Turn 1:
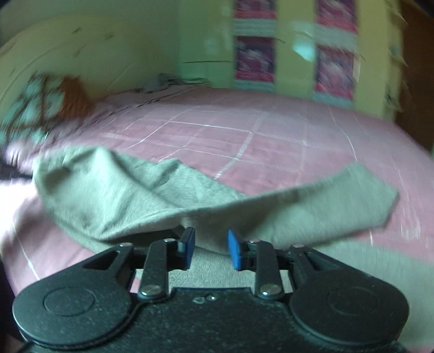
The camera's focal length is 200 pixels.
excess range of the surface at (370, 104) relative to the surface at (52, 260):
1.119m
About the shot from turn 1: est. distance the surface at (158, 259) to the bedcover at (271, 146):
0.492m
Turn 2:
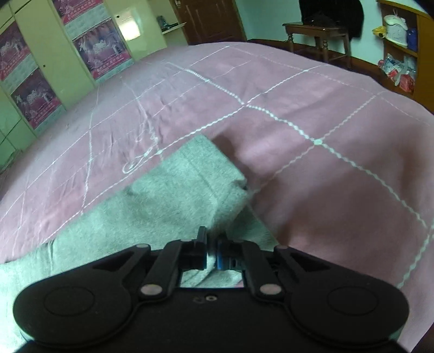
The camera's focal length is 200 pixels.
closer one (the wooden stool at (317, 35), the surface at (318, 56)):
The wooden stool at (317, 35)
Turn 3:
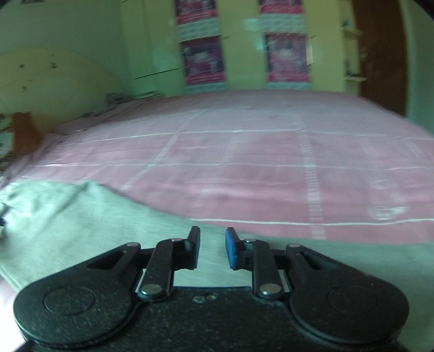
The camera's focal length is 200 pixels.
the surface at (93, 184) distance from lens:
0.335m
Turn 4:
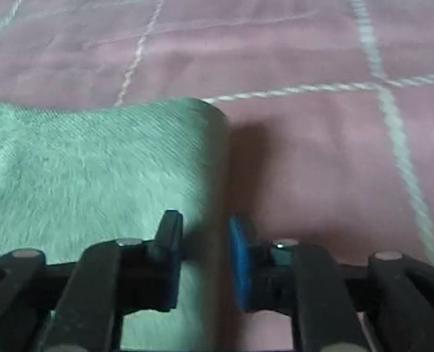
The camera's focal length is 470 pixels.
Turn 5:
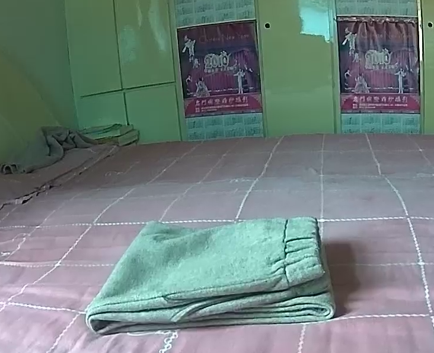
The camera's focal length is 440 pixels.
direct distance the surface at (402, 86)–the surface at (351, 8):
0.446m
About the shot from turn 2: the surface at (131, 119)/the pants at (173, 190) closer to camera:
The pants at (173, 190)
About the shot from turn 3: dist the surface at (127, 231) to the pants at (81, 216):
0.108m
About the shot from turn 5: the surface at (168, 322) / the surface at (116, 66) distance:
1.922m
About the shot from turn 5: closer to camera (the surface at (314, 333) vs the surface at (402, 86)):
The surface at (314, 333)
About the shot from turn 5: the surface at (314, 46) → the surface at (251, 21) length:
0.323m
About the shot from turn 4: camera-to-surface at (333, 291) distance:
0.080m
